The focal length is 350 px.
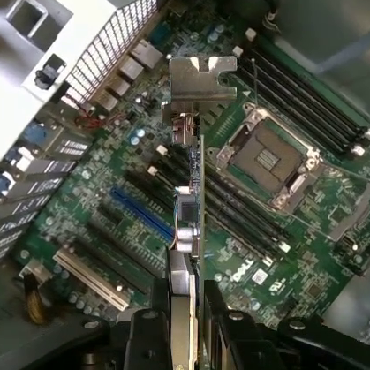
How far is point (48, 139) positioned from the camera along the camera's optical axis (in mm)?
223

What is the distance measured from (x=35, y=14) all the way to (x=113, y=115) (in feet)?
0.39

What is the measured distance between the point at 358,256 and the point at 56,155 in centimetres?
29.8

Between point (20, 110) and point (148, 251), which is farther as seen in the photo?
point (148, 251)

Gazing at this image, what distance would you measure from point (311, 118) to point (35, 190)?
25.9 centimetres

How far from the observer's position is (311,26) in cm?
28.8

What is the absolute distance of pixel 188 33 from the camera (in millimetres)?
333

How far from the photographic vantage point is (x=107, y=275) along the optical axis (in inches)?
13.28

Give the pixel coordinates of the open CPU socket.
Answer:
(262, 156)

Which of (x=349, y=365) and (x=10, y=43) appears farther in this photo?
(x=10, y=43)

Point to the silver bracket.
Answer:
[201,87]

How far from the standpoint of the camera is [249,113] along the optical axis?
1.109 feet

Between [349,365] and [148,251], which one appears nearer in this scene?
[349,365]

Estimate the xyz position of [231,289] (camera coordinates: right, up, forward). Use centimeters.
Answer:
(4.5, -10.3, 34.7)

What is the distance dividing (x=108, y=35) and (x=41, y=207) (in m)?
0.19

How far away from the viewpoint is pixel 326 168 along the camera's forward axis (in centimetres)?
34.5

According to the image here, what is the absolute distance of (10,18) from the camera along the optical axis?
30.2cm

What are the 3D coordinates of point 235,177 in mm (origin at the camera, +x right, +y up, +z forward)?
(48, 7, 341)

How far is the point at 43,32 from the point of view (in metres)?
0.32
